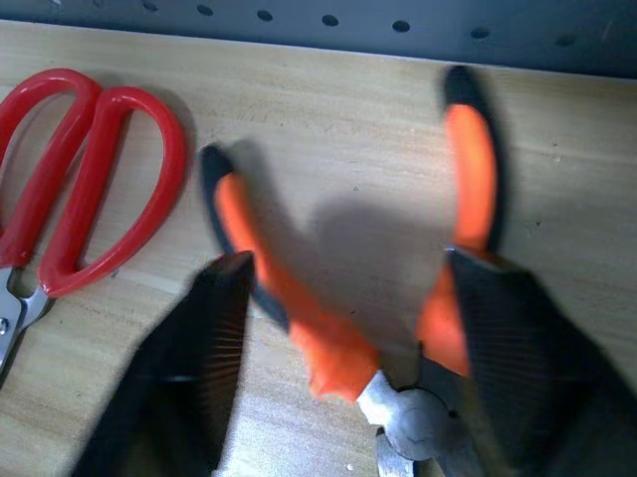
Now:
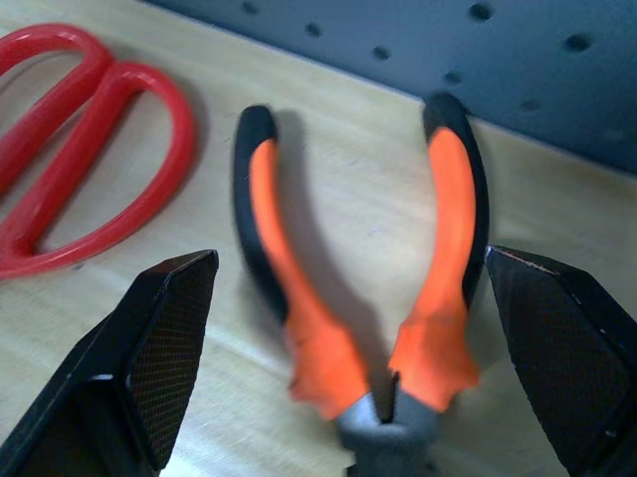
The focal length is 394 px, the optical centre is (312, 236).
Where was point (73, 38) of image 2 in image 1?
[65, 78]
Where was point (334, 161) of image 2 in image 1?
[309, 132]
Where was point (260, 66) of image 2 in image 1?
[227, 61]
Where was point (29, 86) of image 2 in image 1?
[39, 131]
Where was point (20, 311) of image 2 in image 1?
[78, 320]
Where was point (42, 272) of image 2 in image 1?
[87, 285]
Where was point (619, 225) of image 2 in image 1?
[588, 128]
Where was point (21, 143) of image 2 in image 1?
[44, 181]
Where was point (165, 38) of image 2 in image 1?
[140, 57]
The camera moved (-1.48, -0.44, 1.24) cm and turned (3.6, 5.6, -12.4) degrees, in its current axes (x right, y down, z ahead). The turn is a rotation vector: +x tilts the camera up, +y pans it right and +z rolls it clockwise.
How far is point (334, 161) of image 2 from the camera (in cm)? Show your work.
In image 1: (309, 132)
Lens distortion: small
Corrected for the turn = (309, 132) rotated by (-3.6, -5.6, 12.4) degrees = (291, 155)
Parallax in x = 291 - 334 = -43 px
Pixels from centre = 291 - 312 = -21 px
Depth = (focal length × move right - pixels from centre × move ahead) / parallax = (394 × (-1.48) - (-21) × 1.24) / (-43) = (-583.12 - (-26.04)) / (-43) = -557.08 / (-43) = 13.0 cm
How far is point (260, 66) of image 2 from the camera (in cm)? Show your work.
In image 1: (227, 61)
Lens distortion: small
Corrected for the turn = (227, 61) rotated by (-3.6, -5.6, 12.4) degrees = (226, 68)
Parallax in x = 226 - 260 = -34 px
Pixels from centre = 226 - 312 = -86 px
Depth = (focal length × move right - pixels from centre × move ahead) / parallax = (394 × (-1.48) - (-86) × 1.24) / (-34) = (-583.12 - (-106.64)) / (-34) = -476.48 / (-34) = 14.0 cm
